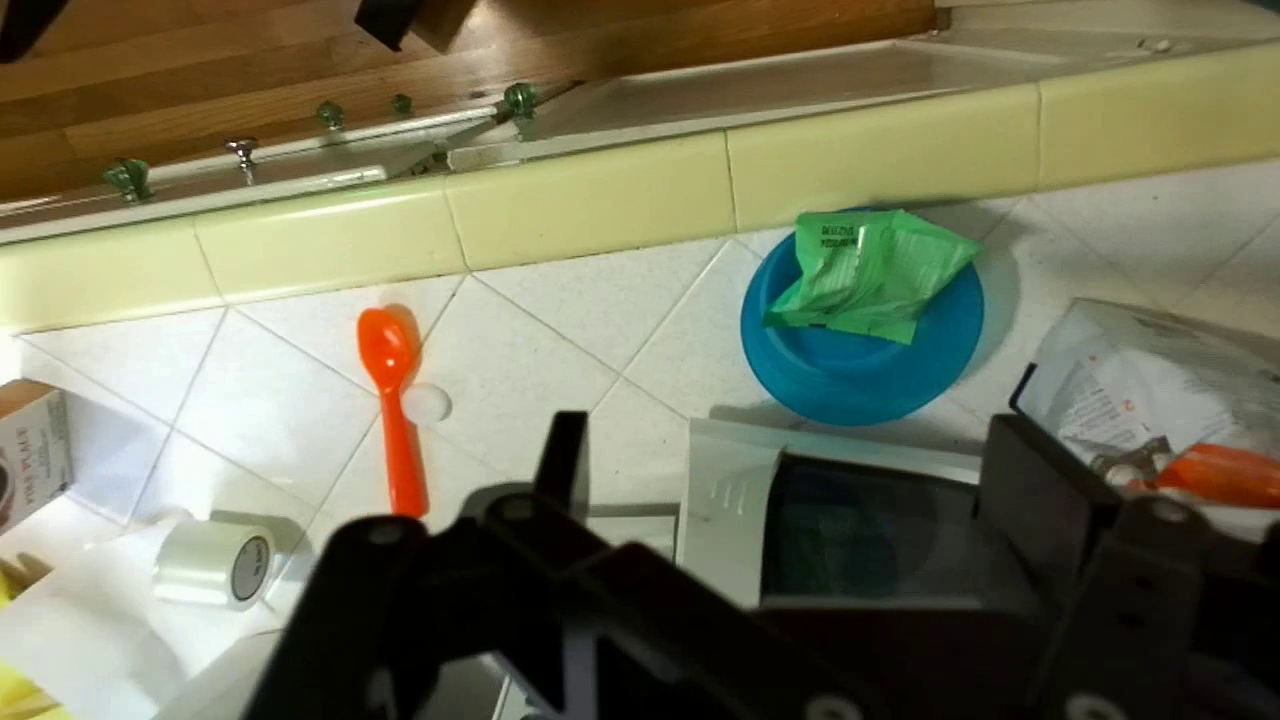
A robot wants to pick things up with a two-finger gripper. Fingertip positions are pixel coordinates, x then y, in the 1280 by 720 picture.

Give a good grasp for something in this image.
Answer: [[159, 525], [274, 597]]

